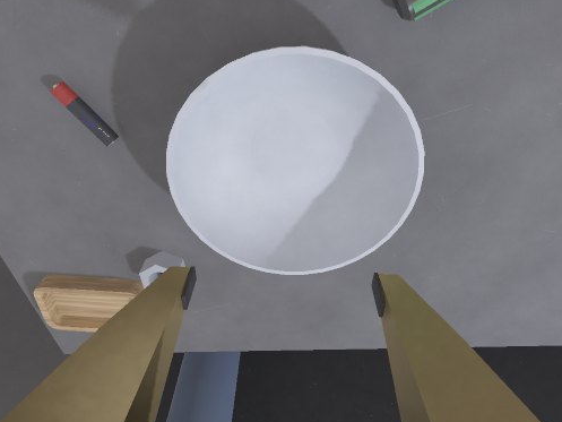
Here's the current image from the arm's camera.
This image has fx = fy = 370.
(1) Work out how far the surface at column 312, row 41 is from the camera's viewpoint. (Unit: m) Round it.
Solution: 0.22 meters
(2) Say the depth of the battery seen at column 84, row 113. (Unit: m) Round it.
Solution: 0.23 meters
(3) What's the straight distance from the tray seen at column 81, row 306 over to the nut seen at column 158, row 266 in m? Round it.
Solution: 0.11 meters
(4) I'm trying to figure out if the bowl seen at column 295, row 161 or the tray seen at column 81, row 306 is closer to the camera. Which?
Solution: the bowl
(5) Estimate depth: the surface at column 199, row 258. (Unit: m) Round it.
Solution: 0.31 meters
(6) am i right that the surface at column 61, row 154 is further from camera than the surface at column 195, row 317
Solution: no
